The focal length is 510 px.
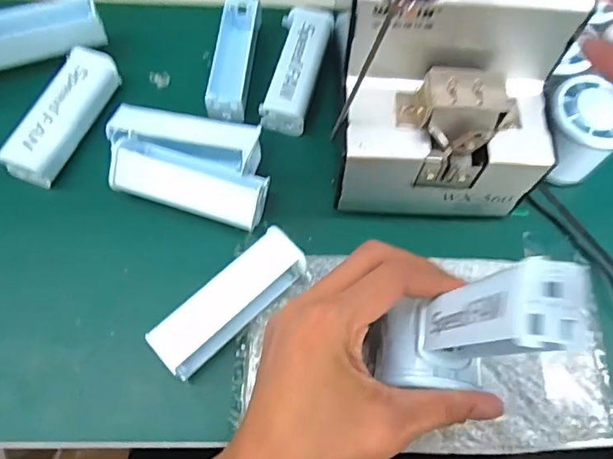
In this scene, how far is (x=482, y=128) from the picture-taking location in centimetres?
29.1

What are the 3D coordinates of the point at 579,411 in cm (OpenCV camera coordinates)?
(16.6, 11.1, 30.7)

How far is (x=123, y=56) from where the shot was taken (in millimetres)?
411

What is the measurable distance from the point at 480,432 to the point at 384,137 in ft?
0.604

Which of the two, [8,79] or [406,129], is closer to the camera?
[406,129]

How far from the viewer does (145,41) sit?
414 mm

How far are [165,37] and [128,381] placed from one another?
0.267 m

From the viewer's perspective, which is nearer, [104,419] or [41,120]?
[104,419]

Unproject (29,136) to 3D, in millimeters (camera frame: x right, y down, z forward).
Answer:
(-187, -63, 351)

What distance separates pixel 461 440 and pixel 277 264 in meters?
0.151

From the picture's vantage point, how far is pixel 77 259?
35.1 centimetres

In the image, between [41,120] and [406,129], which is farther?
[41,120]

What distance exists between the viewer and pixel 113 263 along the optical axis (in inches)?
13.65

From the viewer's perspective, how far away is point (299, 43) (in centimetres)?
39.1

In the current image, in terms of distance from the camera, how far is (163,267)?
34.6 centimetres

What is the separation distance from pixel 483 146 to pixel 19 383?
0.312m

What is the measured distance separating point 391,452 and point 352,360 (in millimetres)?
46

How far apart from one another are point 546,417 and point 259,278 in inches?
7.62

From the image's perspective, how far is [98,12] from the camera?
40.6 centimetres

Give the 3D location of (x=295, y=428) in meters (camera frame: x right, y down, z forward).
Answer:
(-0.005, 0.093, 0.239)

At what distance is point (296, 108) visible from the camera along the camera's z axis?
1.215ft

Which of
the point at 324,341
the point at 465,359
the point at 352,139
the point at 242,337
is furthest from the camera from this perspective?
the point at 242,337

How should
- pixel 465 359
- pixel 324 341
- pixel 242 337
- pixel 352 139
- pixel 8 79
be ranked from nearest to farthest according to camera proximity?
1. pixel 324 341
2. pixel 465 359
3. pixel 352 139
4. pixel 242 337
5. pixel 8 79
